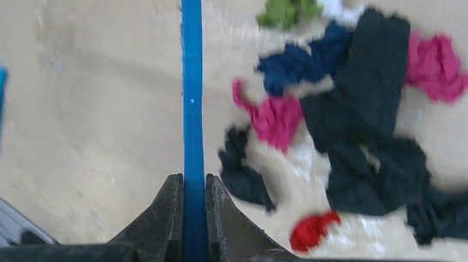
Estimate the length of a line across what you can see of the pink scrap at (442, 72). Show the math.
Physical span ≈ 5.0 cm
Endpoints: (409, 44), (464, 90)
Apparent span = √((464 - 409)² + (90 - 44)²) = 72 px
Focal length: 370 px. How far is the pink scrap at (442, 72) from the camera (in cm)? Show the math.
Depth = focal length × physical span / apparent span = 370 × 5.0 / 72 = 25.7 cm
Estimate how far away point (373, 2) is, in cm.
28.8
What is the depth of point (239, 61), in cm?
35.6
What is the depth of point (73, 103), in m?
0.49
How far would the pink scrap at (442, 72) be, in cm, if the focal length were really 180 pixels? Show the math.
Depth = focal length × physical span / apparent span = 180 × 5.0 / 72 = 12.5 cm
